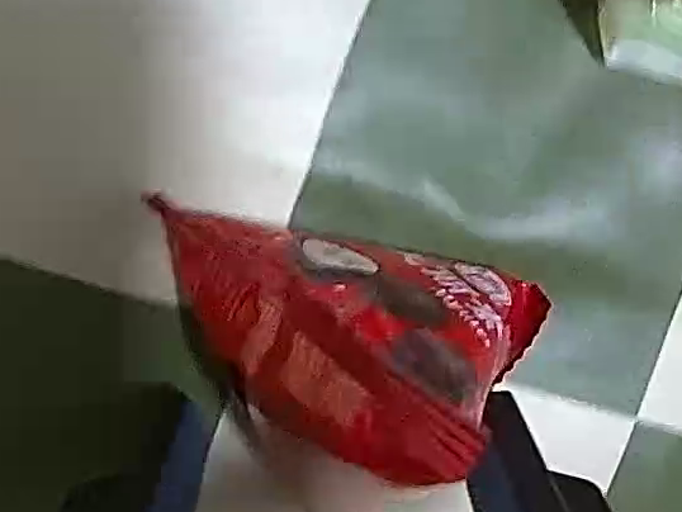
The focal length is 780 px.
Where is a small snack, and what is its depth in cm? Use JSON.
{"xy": [369, 356], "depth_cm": 9.7}
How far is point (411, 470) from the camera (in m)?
0.09
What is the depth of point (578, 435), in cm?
14.0
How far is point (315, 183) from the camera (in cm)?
12.0
